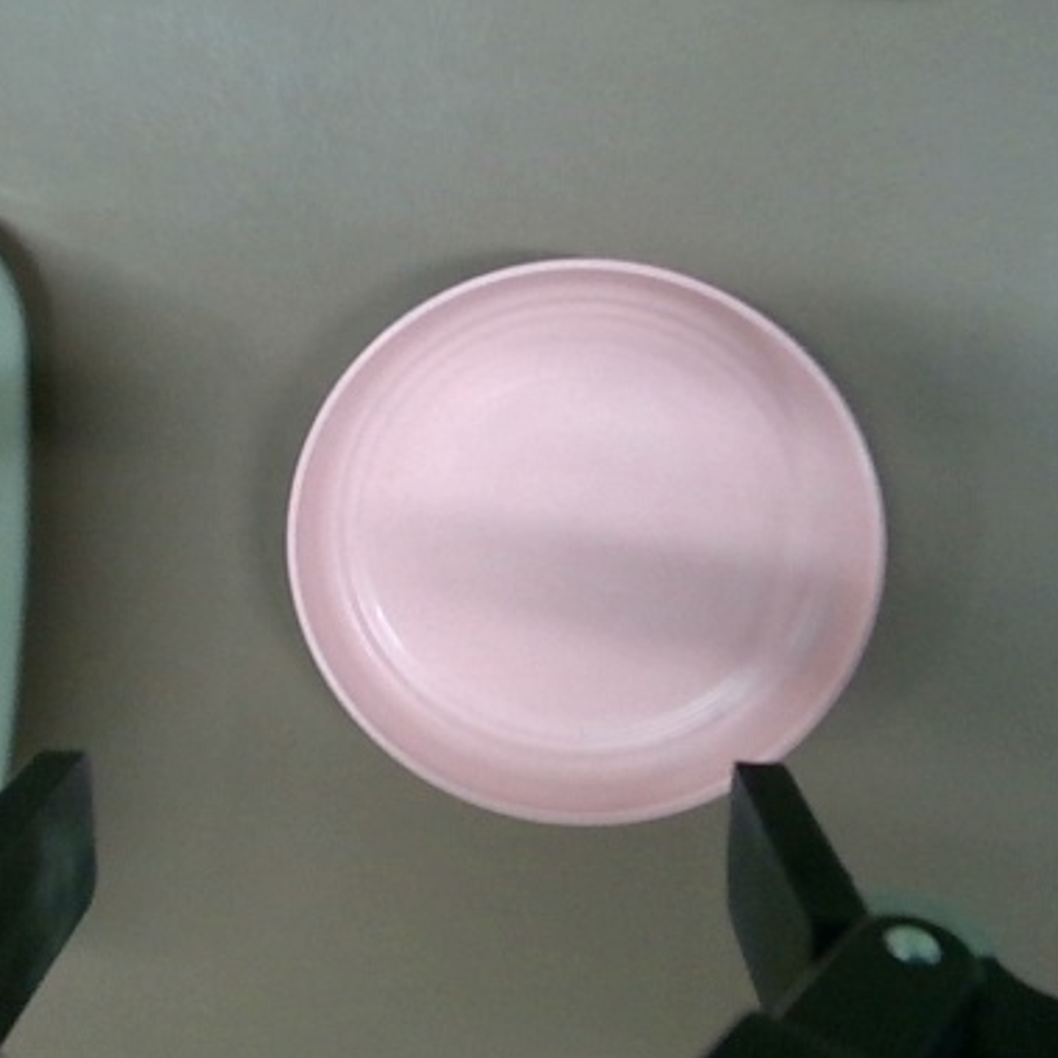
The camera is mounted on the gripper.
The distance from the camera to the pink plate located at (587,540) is 38 centimetres.
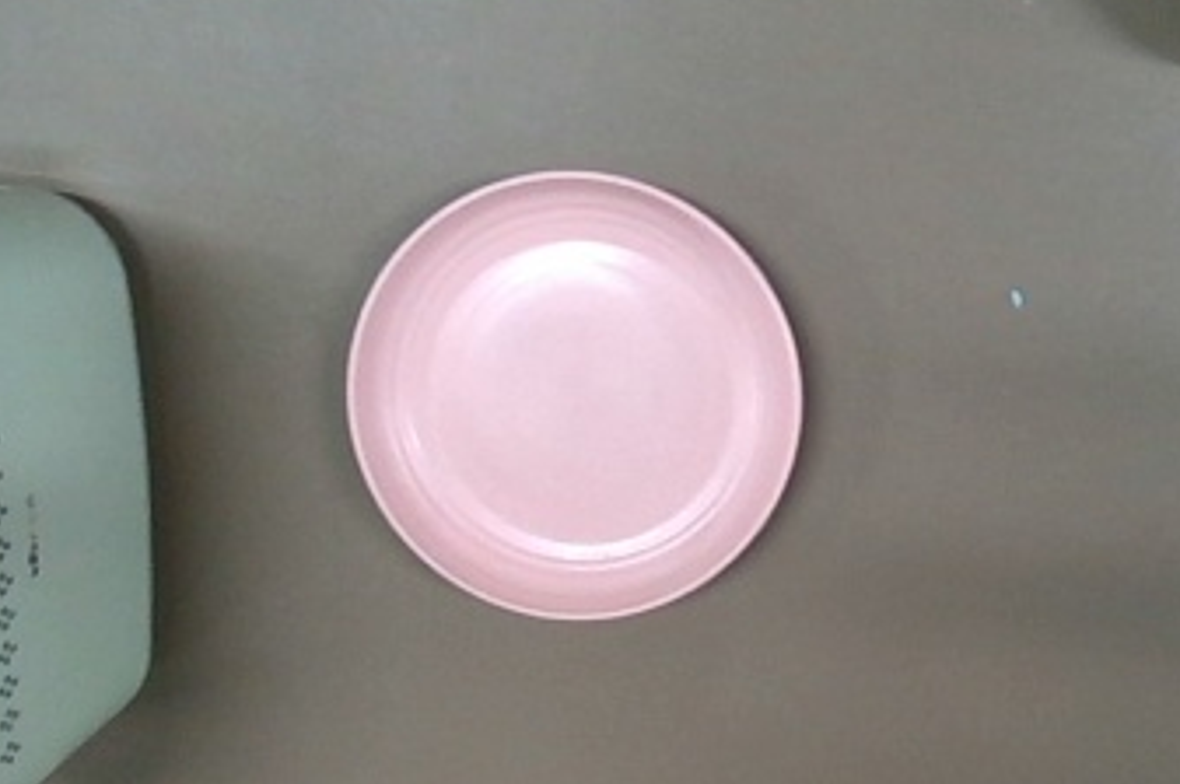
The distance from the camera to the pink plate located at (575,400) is 61 centimetres.
